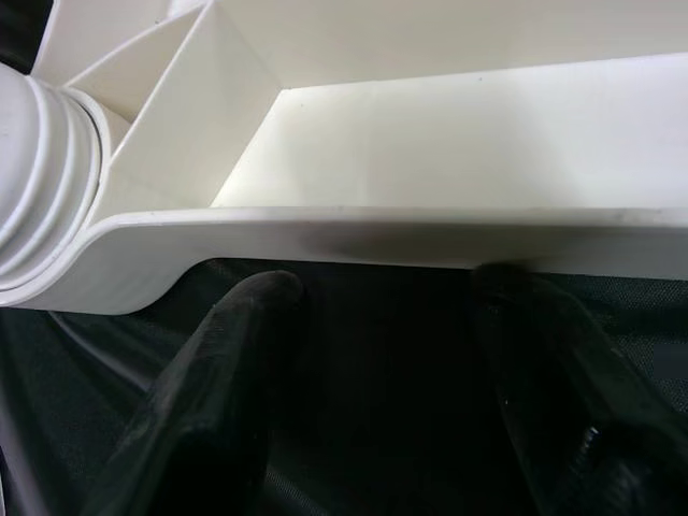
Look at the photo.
what depth is the surface at (x=73, y=219) at
(Unit: cm) Number only.
=> 11.2
How do the surface at (x=575, y=154) and the surface at (x=19, y=389) compare, which is closer to the camera?
=> surface at (x=575, y=154)
I'm checking: the surface at (x=417, y=79) further than 6 cm from the camera?
=> Yes
What's the straight distance from the surface at (x=73, y=219) over to the surface at (x=57, y=152) (cm)? Number only.
=> 1.7
